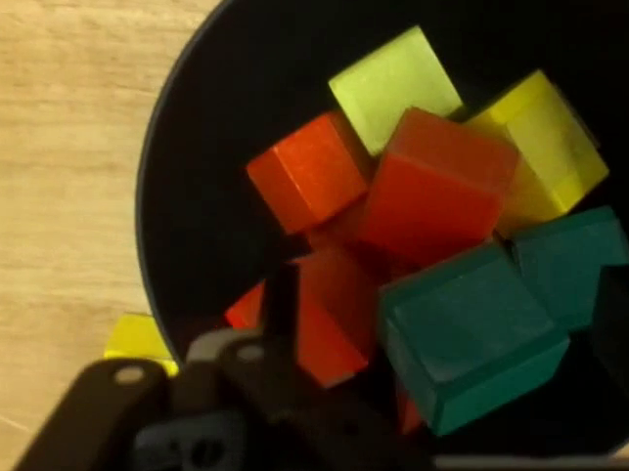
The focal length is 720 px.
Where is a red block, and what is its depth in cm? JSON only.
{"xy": [446, 167], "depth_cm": 20.1}
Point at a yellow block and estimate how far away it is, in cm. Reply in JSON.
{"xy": [393, 81], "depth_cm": 22.6}
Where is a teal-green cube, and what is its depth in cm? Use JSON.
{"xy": [489, 355], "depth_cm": 17.6}
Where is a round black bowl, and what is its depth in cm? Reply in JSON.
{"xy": [524, 1], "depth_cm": 22.2}
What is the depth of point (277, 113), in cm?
24.1
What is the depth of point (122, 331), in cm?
27.1
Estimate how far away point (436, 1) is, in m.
0.230
